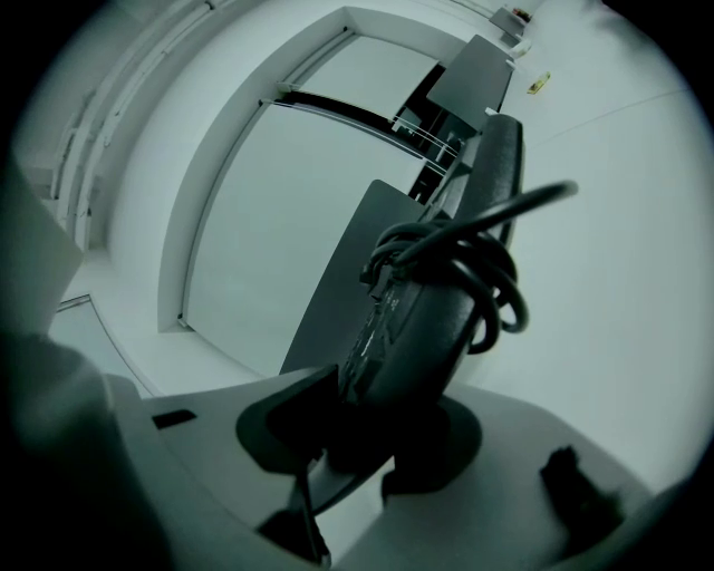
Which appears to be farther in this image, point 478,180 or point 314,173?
point 314,173

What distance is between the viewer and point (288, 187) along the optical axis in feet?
1.946

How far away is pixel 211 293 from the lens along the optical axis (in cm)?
68.2

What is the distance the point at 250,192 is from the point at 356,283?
61.9cm

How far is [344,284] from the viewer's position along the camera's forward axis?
467 millimetres

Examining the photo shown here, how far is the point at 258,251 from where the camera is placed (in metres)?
0.642

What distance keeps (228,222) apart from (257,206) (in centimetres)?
16.8

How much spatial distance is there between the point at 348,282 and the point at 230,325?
0.695 m

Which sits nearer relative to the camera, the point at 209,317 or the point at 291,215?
the point at 291,215

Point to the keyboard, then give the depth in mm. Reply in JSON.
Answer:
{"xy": [424, 323], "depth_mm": 62}

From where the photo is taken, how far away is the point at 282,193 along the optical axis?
597mm

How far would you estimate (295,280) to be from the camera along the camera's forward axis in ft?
2.173

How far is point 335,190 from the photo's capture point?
0.595 metres

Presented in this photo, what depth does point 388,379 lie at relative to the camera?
2.56 inches

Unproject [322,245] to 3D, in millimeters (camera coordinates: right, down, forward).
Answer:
(-143, -149, 635)

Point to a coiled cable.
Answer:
[491, 279]

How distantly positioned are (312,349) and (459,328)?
1.749 feet

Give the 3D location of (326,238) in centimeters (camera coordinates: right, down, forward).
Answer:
(-12.9, -17.9, 63.0)

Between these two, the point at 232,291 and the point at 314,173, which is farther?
the point at 232,291
